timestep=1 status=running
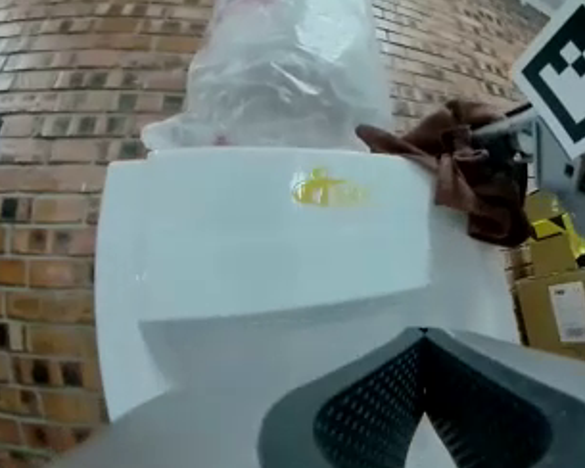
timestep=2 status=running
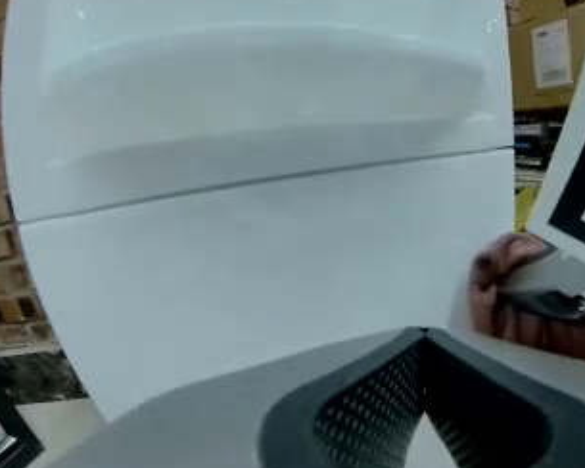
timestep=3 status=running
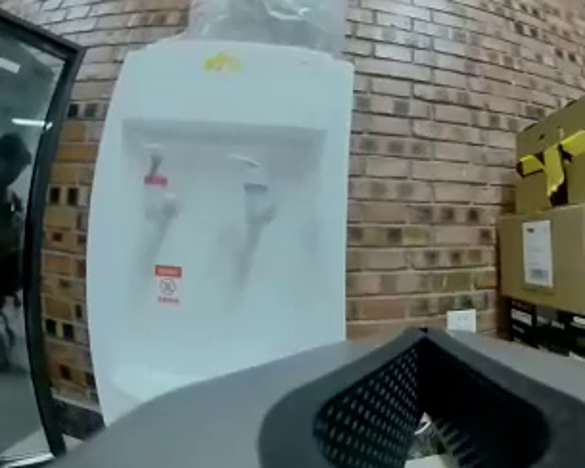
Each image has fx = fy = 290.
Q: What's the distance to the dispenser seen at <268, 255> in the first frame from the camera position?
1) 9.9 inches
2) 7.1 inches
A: 2
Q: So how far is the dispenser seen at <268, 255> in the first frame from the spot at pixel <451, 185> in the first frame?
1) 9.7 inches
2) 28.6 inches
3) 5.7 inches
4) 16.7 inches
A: 3
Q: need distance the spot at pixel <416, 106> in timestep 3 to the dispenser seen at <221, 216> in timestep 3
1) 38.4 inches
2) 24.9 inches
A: 2
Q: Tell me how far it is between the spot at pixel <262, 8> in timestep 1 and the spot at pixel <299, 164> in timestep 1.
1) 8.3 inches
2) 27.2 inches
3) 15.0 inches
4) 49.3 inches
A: 1
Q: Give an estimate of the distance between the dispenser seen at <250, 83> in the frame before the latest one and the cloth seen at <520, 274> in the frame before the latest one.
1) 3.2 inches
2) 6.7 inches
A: 2
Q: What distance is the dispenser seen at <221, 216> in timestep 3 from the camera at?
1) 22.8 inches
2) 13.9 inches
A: 2
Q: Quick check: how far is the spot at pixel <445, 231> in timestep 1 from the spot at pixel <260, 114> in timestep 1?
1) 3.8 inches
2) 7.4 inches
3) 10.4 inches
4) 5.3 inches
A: 2
